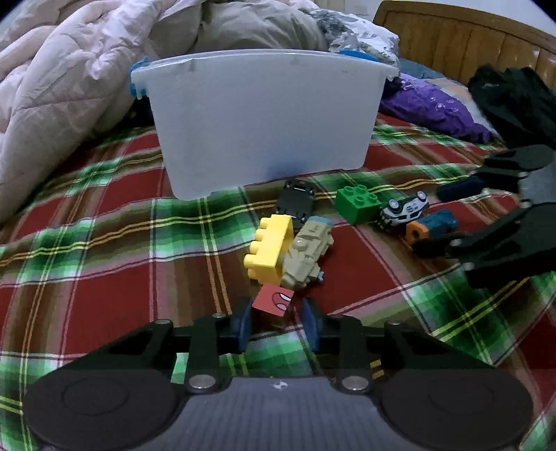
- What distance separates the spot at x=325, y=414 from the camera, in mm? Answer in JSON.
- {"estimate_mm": 48}
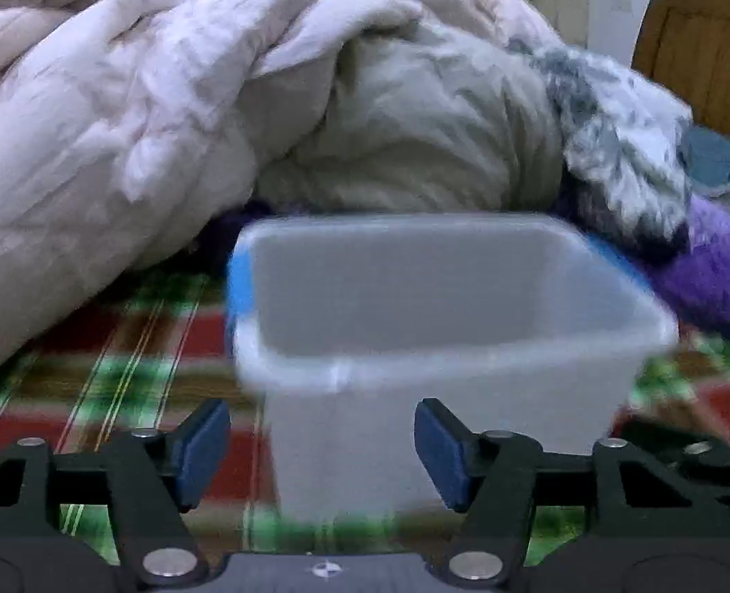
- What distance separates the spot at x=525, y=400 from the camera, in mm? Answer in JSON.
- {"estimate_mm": 275}
